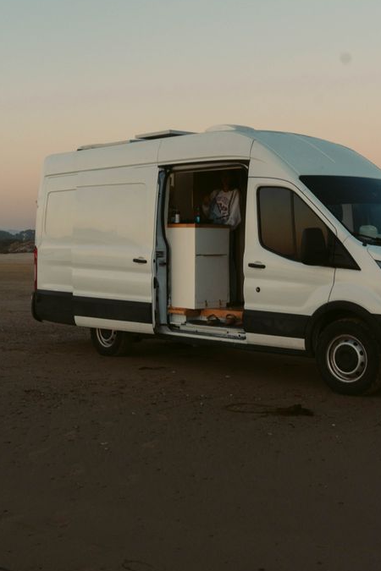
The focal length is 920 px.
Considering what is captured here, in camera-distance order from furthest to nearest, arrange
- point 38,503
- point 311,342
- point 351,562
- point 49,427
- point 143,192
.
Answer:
point 143,192 → point 311,342 → point 49,427 → point 38,503 → point 351,562

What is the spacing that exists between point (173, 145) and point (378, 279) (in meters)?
3.49

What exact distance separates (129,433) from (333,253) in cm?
311

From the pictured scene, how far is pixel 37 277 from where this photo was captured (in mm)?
13605

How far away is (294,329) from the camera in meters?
9.93

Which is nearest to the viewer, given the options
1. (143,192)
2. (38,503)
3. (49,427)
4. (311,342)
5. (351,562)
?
(351,562)

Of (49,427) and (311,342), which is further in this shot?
(311,342)

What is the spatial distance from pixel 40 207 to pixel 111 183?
5.93ft

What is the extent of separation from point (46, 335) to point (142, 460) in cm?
843

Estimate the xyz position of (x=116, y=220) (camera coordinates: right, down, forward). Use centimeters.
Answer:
(-97, -86, 1216)

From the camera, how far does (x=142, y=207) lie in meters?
11.8

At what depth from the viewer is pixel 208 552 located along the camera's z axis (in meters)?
5.01

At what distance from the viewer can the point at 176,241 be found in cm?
1167

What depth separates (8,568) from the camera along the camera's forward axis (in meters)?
4.83

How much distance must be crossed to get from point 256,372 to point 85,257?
3.01m

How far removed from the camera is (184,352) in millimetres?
13166

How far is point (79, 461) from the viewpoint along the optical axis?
692 centimetres

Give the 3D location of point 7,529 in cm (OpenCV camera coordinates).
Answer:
(-105, 139, 543)

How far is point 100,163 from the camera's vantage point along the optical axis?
494 inches

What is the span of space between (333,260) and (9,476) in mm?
4390

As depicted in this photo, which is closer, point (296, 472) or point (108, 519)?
point (108, 519)

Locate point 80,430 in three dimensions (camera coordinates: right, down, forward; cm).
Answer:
(-93, 122, 797)

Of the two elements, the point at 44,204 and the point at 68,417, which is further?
the point at 44,204
